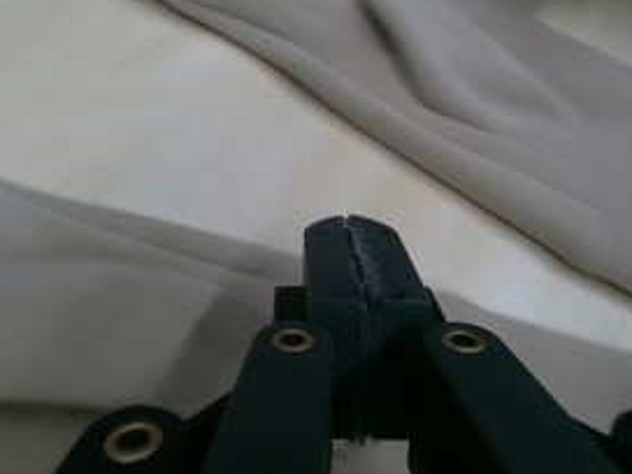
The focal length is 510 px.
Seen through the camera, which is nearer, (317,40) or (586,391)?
(586,391)

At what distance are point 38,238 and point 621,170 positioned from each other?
0.188m

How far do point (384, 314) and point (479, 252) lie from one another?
86 millimetres

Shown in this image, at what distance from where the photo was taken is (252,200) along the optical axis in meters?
0.151

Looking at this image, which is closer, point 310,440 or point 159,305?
point 310,440

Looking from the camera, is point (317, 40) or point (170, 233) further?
point (317, 40)

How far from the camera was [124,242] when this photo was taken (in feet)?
0.453

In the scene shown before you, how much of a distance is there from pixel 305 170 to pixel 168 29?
7.3cm

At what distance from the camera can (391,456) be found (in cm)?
11.2

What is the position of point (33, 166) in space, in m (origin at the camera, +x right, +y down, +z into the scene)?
(-0.082, -0.021, 0.143)

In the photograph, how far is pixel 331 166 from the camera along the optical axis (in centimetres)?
16.1

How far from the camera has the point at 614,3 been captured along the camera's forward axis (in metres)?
0.221

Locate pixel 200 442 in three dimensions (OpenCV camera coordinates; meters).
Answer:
(-0.014, 0.025, 0.061)

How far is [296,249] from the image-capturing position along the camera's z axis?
146 millimetres

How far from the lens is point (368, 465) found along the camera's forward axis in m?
0.112

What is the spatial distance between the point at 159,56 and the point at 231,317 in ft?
0.309

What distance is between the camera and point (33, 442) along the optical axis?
0.115m

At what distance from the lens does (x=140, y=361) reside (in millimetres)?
126

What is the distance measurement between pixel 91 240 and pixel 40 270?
15mm

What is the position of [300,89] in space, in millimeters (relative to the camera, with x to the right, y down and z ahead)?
(-5, -51, 172)

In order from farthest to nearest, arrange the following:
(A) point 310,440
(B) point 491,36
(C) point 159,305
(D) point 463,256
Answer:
(B) point 491,36, (D) point 463,256, (C) point 159,305, (A) point 310,440

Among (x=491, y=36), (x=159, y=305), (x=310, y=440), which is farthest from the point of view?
(x=491, y=36)

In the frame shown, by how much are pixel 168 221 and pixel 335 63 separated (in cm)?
7.6
